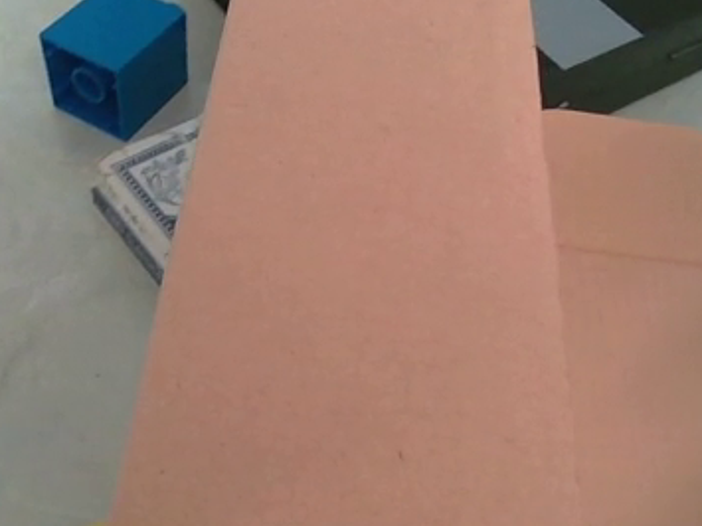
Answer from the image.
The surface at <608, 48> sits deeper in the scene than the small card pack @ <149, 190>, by 3.8 cm.
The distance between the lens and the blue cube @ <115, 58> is 24.4 cm.
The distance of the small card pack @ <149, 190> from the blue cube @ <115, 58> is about 4.8 cm.
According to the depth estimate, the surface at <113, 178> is 23.1 cm from the camera.
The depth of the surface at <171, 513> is 6.0 cm.
